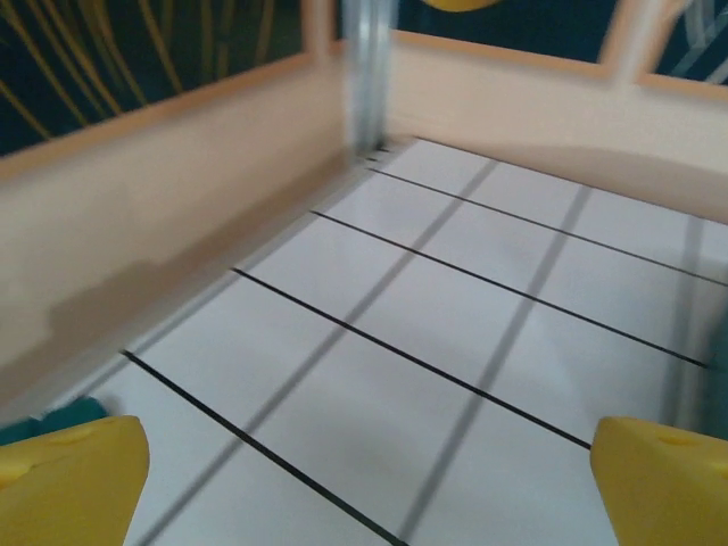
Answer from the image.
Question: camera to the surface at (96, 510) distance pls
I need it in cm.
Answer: ~7.8 centimetres

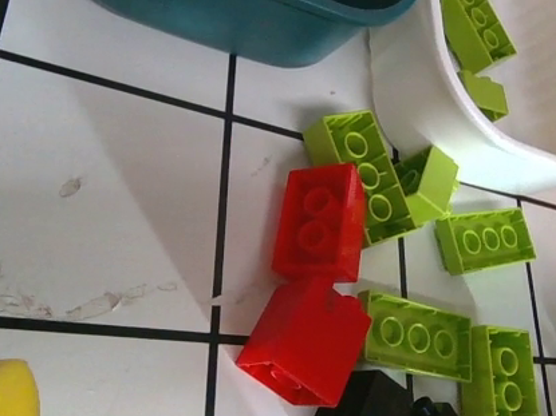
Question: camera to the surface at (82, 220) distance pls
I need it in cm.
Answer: ~20.1 centimetres

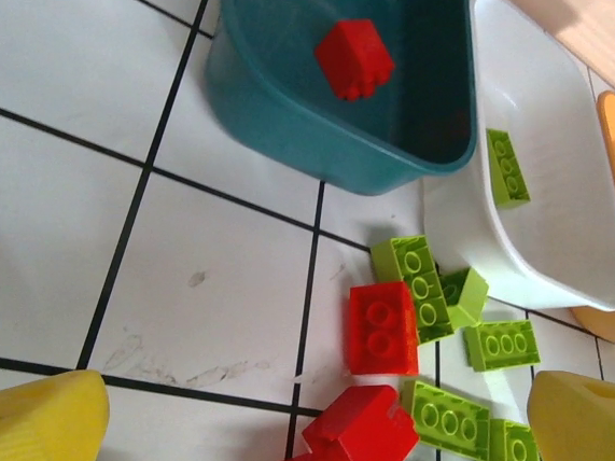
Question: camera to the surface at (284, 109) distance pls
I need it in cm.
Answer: ~19.5 centimetres

